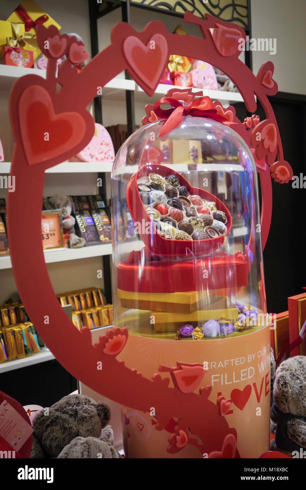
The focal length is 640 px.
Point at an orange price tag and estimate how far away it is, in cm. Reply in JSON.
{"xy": [51, 230], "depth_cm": 273.7}
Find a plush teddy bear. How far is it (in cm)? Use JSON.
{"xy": [73, 429], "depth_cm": 130.4}
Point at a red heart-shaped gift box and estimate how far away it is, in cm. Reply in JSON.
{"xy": [156, 237], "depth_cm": 137.1}
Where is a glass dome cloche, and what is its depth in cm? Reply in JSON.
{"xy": [186, 233], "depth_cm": 138.6}
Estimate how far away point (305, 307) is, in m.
1.680
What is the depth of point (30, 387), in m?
2.630
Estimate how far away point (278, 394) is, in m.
1.456
